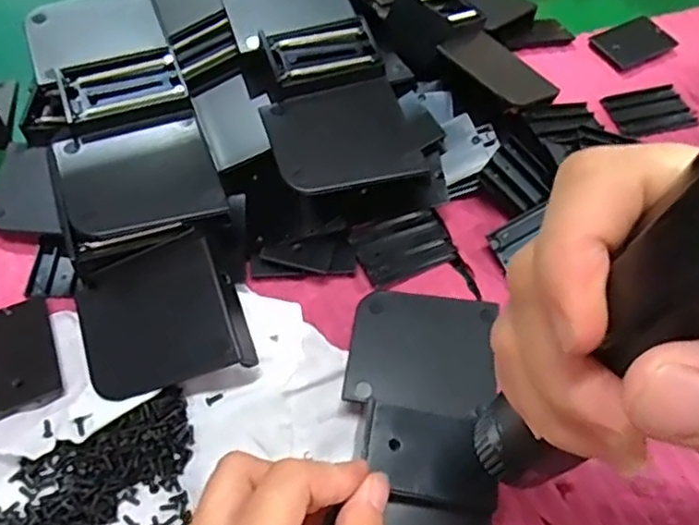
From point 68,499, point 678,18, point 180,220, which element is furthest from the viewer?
point 678,18

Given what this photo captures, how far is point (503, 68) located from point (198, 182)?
214mm

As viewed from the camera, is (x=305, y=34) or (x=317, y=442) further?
(x=305, y=34)

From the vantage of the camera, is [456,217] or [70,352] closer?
[70,352]

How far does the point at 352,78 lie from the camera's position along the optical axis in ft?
1.149

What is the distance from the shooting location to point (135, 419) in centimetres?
29.8

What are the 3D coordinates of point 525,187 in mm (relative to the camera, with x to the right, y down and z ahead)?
(100, -43, 373)

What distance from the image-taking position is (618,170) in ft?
0.455

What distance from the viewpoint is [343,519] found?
253 mm

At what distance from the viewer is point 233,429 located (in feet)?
1.009

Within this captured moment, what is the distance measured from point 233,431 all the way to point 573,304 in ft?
0.687

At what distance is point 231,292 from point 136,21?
0.550ft

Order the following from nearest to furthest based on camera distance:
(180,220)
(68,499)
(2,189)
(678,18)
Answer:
(68,499)
(180,220)
(2,189)
(678,18)

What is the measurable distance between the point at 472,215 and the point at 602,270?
248mm

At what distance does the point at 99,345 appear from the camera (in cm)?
31.9

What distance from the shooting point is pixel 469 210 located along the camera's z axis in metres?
0.382

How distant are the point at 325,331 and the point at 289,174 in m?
0.081

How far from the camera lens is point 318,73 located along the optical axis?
0.348 metres

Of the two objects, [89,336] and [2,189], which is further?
[2,189]

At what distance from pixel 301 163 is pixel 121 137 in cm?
8.8

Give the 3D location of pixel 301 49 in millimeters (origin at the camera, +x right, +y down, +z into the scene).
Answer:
(-26, -114, 354)

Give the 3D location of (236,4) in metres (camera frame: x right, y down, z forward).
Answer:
(-0.064, -0.147, 0.378)

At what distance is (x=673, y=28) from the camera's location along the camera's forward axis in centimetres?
46.9
